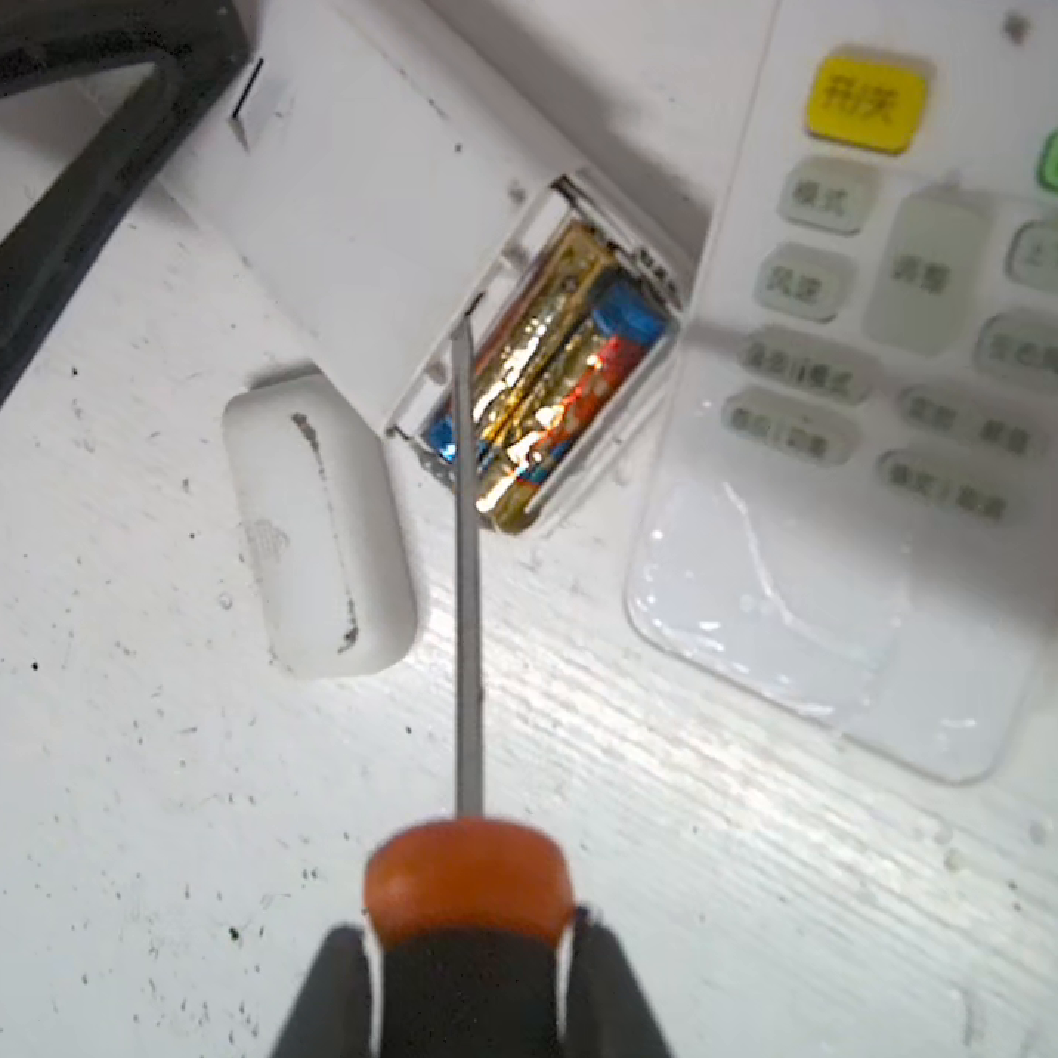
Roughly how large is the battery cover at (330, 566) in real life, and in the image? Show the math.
Actual size ≈ 5.5 cm
Edges: (284, 372), (356, 675)
Apparent size = sqrt((356 - 284)^2 + (675 - 372)^2) = 311 px
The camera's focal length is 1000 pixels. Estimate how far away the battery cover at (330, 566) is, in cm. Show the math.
Distance from the camera = focal length * actual size / apparent size = 1000 * 5.5 / 311 = 17.7 cm
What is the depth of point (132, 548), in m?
0.23
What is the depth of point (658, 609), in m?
0.14
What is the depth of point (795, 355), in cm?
12.8
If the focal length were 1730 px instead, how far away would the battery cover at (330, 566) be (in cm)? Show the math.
Distance from the camera = focal length * actual size / apparent size = 1730 * 5.5 / 311 = 30.6 cm
